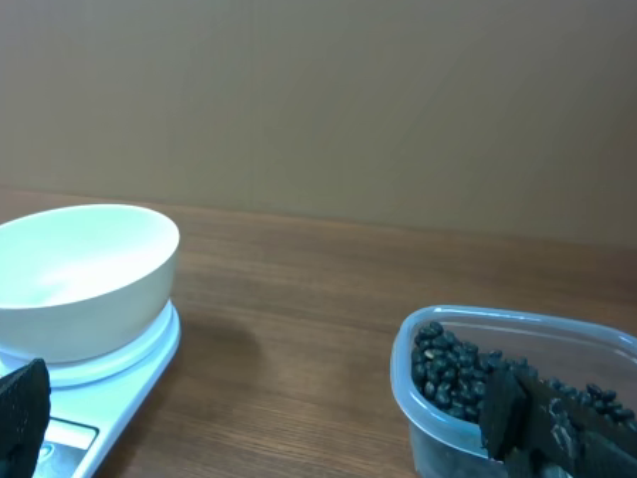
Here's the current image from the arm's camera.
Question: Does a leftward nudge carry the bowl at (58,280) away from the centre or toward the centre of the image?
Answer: away from the centre

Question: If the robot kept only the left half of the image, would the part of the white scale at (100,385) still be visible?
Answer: yes

